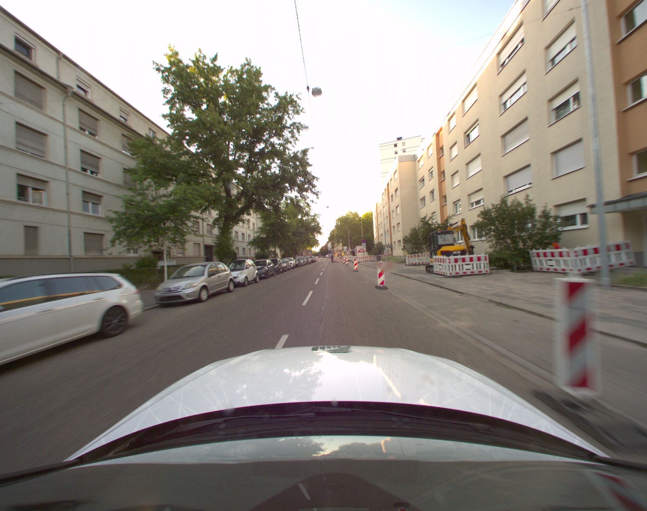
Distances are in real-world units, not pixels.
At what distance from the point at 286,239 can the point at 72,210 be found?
25891 millimetres

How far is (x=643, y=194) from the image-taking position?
7.99 metres

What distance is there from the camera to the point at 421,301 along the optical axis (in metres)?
7.68

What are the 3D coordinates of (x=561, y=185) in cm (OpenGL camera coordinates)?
(1183, 345, -1227)

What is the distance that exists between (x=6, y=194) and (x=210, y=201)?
33.4 ft

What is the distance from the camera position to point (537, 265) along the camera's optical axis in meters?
11.8

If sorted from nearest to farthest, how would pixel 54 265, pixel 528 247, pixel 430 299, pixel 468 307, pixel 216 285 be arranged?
pixel 468 307, pixel 430 299, pixel 216 285, pixel 528 247, pixel 54 265

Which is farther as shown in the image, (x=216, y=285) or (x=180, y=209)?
(x=180, y=209)

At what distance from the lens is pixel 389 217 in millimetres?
47226

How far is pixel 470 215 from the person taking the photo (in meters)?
21.3

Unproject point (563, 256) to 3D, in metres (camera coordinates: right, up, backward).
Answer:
(9.89, -0.12, -10.16)

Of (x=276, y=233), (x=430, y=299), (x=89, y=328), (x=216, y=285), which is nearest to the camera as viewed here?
(x=89, y=328)

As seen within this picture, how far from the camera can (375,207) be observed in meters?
68.5

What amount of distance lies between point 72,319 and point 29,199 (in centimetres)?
1812

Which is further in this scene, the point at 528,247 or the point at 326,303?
the point at 528,247

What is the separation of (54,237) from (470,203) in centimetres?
3113

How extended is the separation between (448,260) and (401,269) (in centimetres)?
729

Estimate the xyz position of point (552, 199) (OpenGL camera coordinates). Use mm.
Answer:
(11880, 2858, -12831)

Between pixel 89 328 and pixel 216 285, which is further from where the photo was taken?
pixel 216 285

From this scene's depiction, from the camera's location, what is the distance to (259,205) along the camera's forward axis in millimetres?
25250

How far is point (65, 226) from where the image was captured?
643 inches

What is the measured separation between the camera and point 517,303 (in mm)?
6198

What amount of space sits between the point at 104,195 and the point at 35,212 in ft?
16.6
